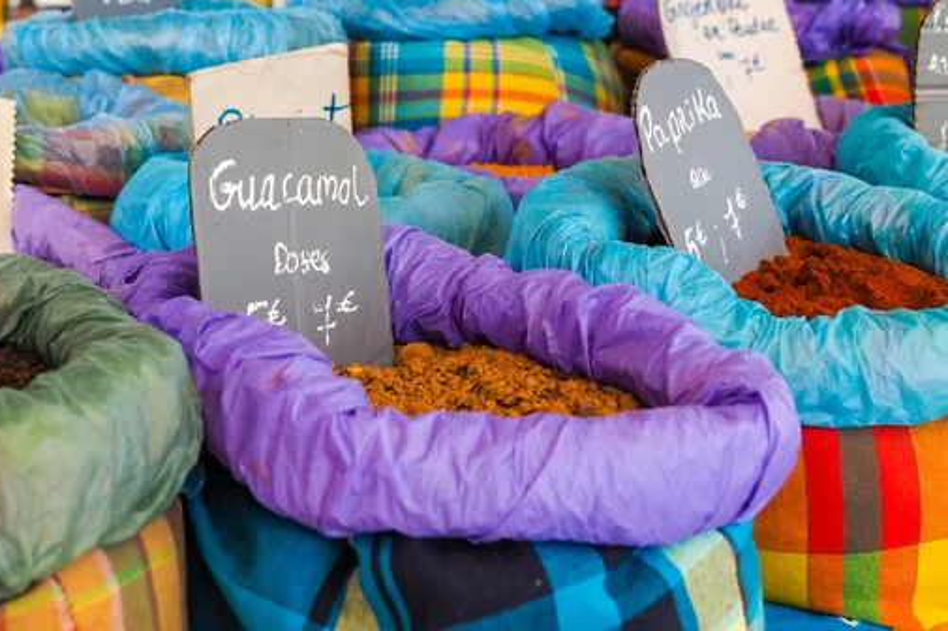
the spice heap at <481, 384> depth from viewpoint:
108.1 centimetres.
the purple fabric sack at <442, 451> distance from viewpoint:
93.1 centimetres.
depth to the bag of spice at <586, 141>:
157.6 centimetres.
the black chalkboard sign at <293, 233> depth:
111.7 centimetres.
